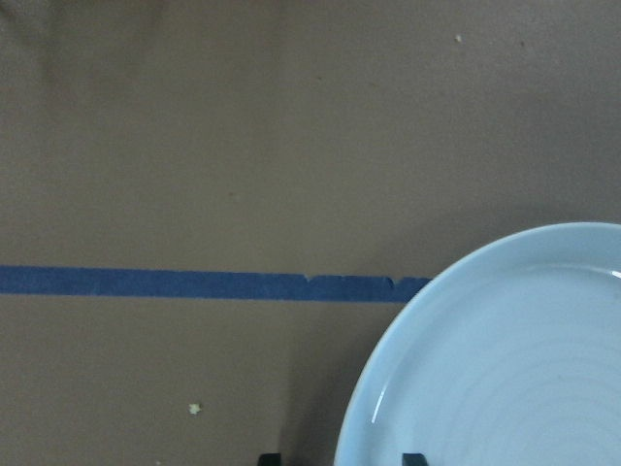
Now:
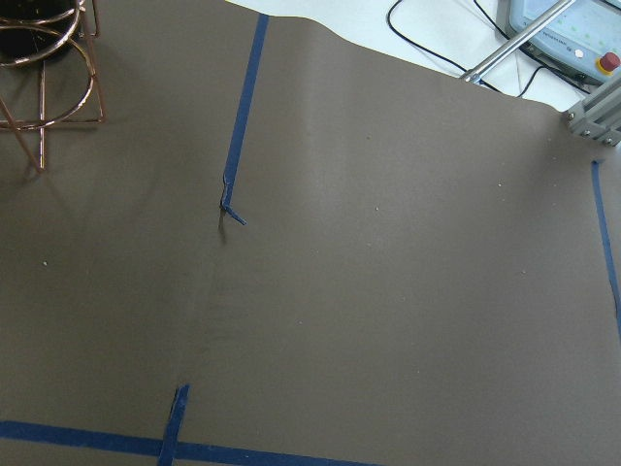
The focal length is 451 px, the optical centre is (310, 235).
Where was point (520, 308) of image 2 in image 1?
out of view
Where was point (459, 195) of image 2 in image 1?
out of view
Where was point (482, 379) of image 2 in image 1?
out of view
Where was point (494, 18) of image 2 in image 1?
out of view
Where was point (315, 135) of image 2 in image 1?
out of view
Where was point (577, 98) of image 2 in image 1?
out of view
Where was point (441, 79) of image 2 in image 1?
out of view
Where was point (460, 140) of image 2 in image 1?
out of view
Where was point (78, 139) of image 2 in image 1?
out of view
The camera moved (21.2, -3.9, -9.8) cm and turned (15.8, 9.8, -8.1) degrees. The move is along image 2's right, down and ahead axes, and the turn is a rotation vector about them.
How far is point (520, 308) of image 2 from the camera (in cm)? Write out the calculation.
Same point in image 1: out of view, so can't triangulate
Depth ≈ 41.0 cm
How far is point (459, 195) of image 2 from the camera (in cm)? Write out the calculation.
Same point in image 1: out of view, so can't triangulate
Depth ≈ 43.9 cm
